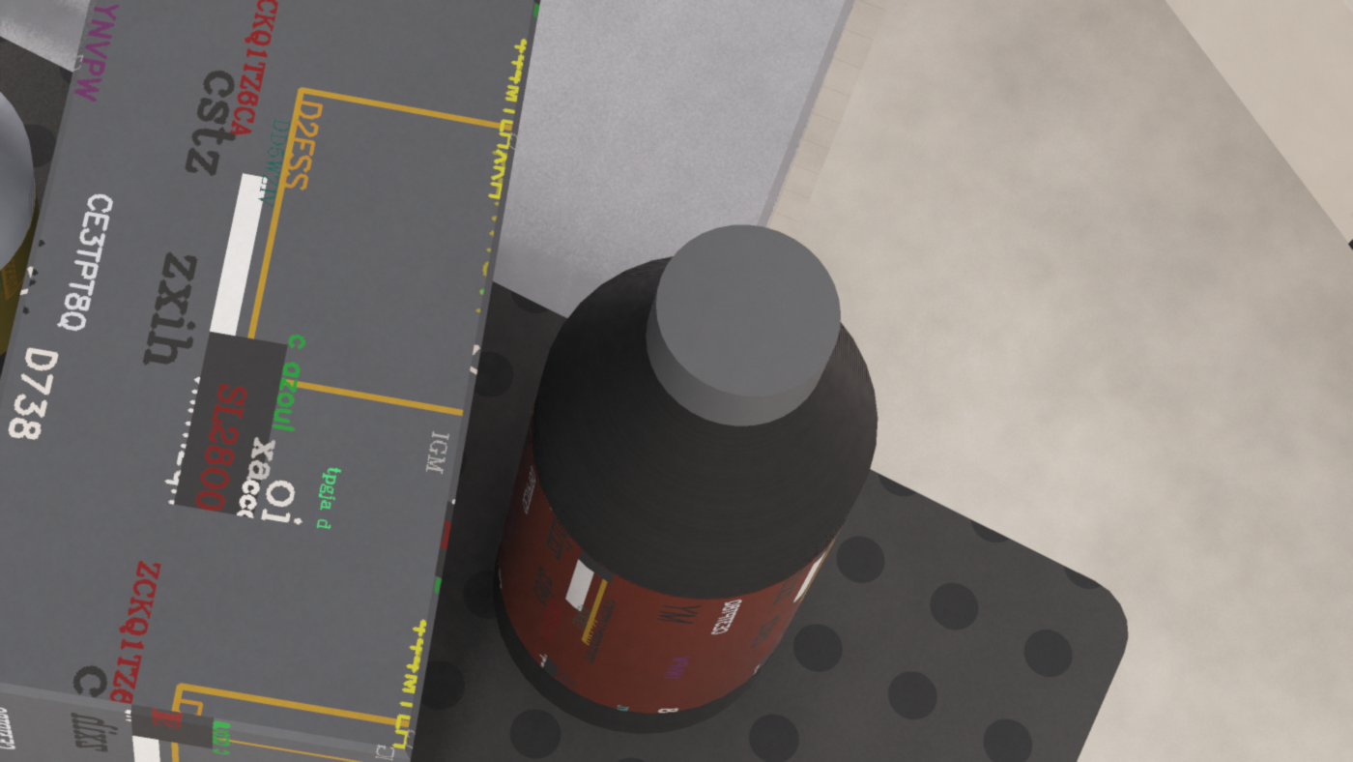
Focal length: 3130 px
viewer distance to point column 985, row 334 = 1.599 m
viewer distance to the bottle near column 682, row 481 = 0.520 m
viewer distance to point column 426, row 715 = 0.619 m
